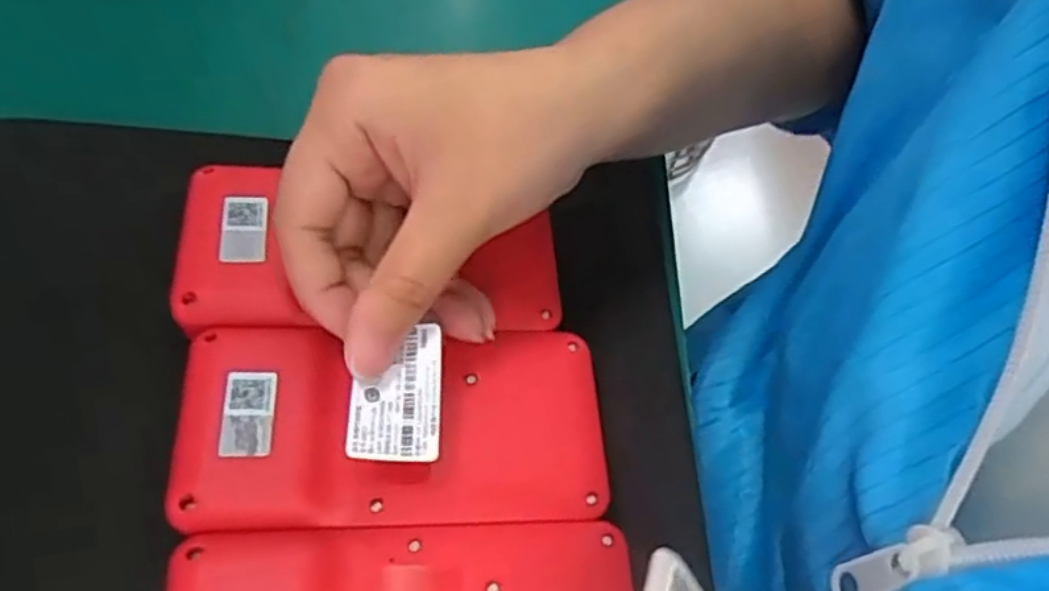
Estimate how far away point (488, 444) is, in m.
0.23
